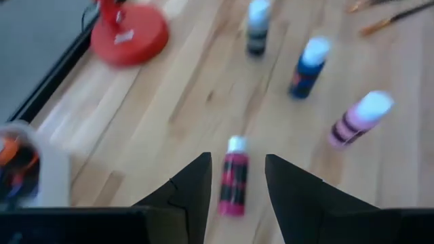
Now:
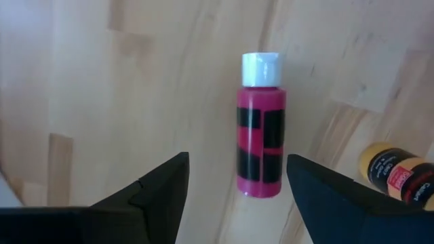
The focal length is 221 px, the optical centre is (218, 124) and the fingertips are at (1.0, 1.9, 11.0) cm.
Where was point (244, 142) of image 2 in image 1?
[225, 179]
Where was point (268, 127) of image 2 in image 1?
[238, 172]
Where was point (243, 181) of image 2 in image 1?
[222, 204]
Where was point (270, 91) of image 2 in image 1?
[241, 154]
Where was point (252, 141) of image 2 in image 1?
[230, 178]
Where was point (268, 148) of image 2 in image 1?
[238, 182]
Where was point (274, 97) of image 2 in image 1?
[243, 158]
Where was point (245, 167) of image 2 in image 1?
[225, 193]
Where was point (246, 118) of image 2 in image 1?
[227, 167]
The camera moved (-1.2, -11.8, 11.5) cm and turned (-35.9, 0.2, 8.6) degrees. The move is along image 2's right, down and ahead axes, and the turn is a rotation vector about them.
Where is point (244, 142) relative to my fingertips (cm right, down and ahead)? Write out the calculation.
Same point in image 1: (225, 179)
Lens distortion: small
Corrected for the turn = (225, 179) rotated by (35.9, -0.2, -8.6) degrees = (222, 34)
Shift in y = 34 − 142 = -108 px
Pixels from centre = 34 − 124 = -90 px
Depth = (focal length × move down − pixels from centre × move ahead) / shift = (221 × (-11.8) − (-90) × 11.5) / (-108) = (-2607.8 − (-1035)) / (-108) = -1572.8 / (-108) = 14.6 cm
Right of the camera = (x − centre x) × depth / focal length = (244 − 218) × 14.6 / 221 = 1.7 cm
Down from the camera = (y − centre y) × depth / focal length = (142 − 124) × 14.6 / 221 = 1.2 cm
Offset = (right, down, depth) − fingertips = (1.7, 1.2, 14.6) − (1.0, 1.9, 11.0) = (0.7, -0.7, 3.6) cm
Between the fingers? no
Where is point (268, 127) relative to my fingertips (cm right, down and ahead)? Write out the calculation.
Same point in image 1: (238, 172)
Lens distortion: small
Corrected for the turn = (238, 172) rotated by (35.9, -0.2, -8.6) degrees = (235, 24)
Shift in y = 24 − 127 = -103 px
Pixels from centre = 24 − 124 = -100 px
Depth = (focal length × move down − pixels from centre × move ahead) / shift = (221 × (-11.8) − (-100) × 11.5) / (-103) = (-2607.8 − (-1150)) / (-103) = -1457.8 / (-103) = 14.2 cm
Right of the camera = (x − centre x) × depth / focal length = (268 − 218) × 14.2 / 221 = 3.2 cm
Down from the camera = (y − centre y) × depth / focal length = (127 − 124) × 14.2 / 221 = 0.2 cm
Offset = (right, down, depth) − fingertips = (3.2, 0.2, 14.2) − (1.0, 1.9, 11.0) = (2.2, -1.7, 3.2) cm
Between the fingers? no
